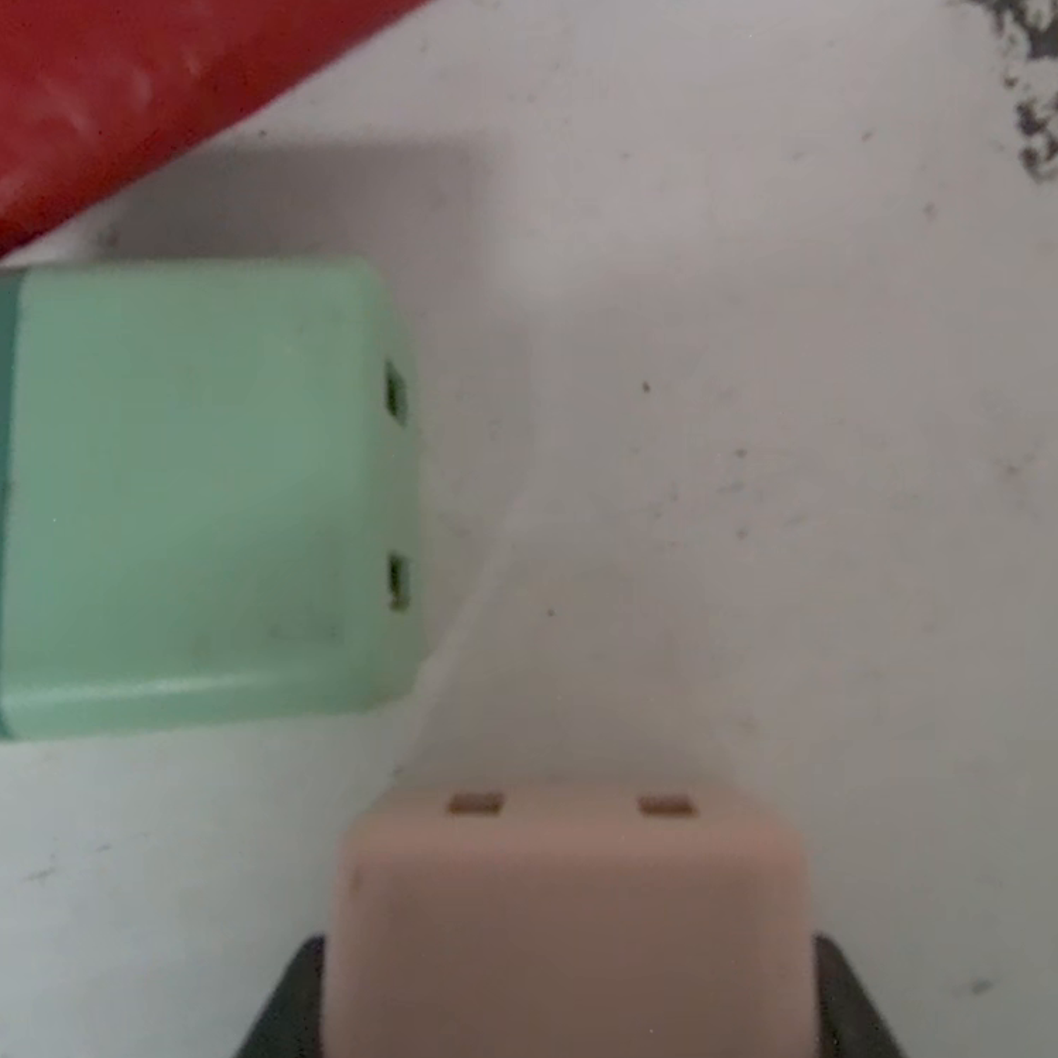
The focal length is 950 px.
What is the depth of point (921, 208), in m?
0.112
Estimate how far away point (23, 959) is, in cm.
10.3
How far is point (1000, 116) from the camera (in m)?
0.114
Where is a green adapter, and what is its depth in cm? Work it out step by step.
Pixel: (144, 554)
Edge pixels: (130, 266), (145, 729)
Size in pixels = √((145 - 130)² + (729 - 266)²) = 463 px
Actual size ≈ 3.9 cm
Distance from the camera = focal length · actual size / size in pixels = 950 · 3.9 / 463 = 8.0 cm
